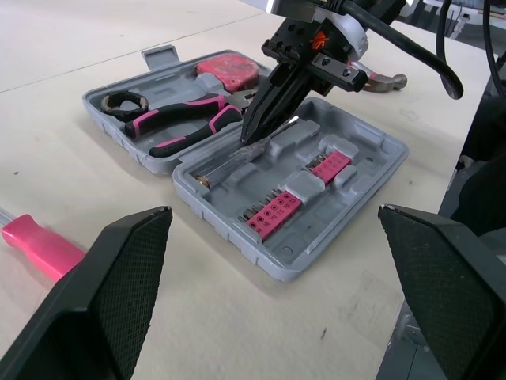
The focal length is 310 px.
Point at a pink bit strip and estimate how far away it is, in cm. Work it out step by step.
Position in the image: (278, 211)
Edge pixels: (267, 204), (283, 223)
Size in the image = √((283 − 267)² + (223 − 204)²) = 25 px
True size ≈ 1.7 cm
Distance from the camera = focal length × true size / size in the image = 310 × 1.7 / 25 = 21.1 cm
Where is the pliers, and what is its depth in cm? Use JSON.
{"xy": [227, 108], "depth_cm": 29.5}
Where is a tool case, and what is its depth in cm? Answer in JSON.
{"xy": [326, 130], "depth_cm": 31.9}
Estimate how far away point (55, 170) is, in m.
0.24
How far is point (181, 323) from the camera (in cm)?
17.6
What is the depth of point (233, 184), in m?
0.24
